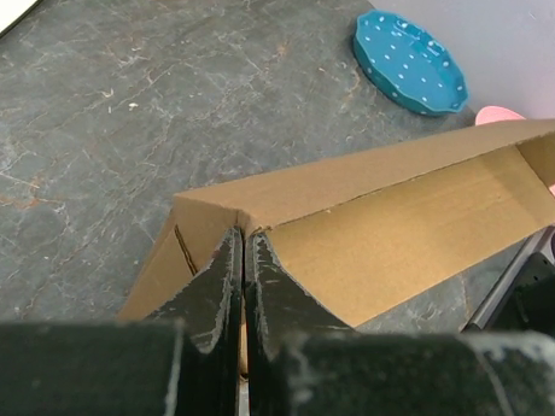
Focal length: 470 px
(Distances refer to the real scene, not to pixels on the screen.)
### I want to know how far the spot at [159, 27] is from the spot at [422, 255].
about 15.5 inches

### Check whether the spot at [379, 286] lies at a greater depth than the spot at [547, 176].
no

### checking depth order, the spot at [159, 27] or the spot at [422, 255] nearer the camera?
the spot at [422, 255]

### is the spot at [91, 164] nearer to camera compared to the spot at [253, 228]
no

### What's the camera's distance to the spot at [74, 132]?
about 15.0 inches

